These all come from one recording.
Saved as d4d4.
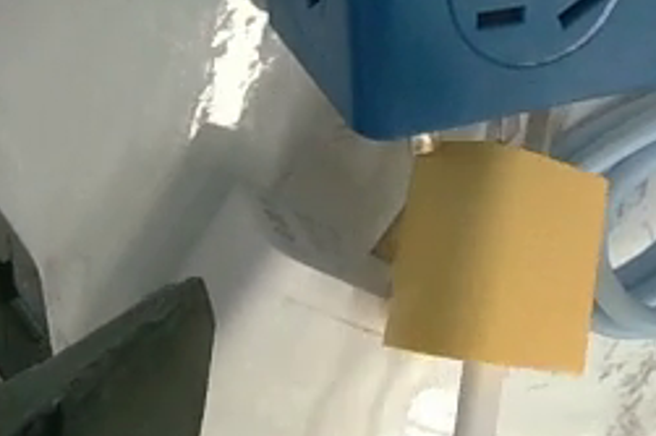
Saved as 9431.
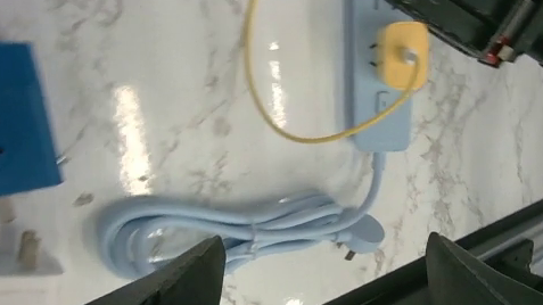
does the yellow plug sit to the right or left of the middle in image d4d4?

right

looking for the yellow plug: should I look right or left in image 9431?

right

